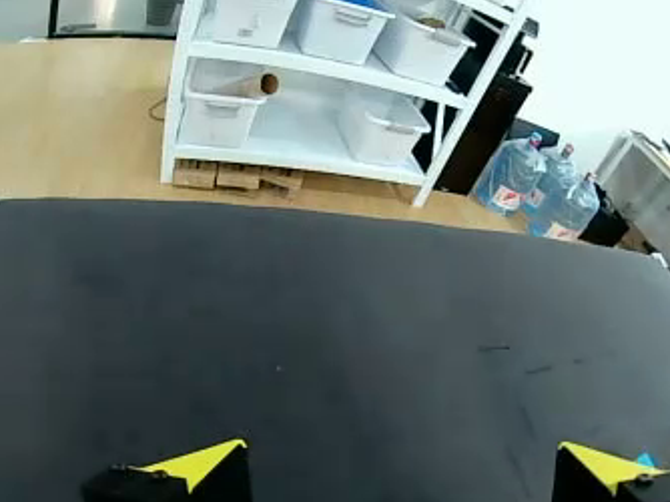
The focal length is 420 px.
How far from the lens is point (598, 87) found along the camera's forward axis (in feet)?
6.590

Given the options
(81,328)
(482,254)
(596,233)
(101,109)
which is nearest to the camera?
(81,328)

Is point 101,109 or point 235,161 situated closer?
point 235,161

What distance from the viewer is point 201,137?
147.8cm

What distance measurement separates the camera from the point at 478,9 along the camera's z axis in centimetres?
128.7

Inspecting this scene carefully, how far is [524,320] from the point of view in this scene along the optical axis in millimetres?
440

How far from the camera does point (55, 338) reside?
264 millimetres

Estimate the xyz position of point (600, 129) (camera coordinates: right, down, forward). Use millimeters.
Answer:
(1639, -823, 2219)

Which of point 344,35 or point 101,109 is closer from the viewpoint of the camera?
point 344,35

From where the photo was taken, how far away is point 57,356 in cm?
25.5

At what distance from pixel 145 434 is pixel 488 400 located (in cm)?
28.4

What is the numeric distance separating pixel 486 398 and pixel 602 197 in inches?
90.72

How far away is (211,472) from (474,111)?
1933 millimetres

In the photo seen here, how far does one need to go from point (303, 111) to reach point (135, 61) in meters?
1.328

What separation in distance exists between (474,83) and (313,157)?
70.5cm

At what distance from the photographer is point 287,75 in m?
1.789

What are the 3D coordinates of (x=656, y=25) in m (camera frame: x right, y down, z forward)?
(1.803, -1.429, 1.693)

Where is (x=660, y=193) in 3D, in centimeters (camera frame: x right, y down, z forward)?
(235.0, -49.4, 240.8)

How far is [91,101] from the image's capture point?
181.9cm

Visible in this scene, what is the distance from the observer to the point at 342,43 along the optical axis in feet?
4.371

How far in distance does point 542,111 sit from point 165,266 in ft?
7.751

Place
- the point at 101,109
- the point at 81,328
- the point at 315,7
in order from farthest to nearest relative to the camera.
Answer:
the point at 101,109
the point at 315,7
the point at 81,328

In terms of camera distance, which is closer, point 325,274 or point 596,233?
point 325,274
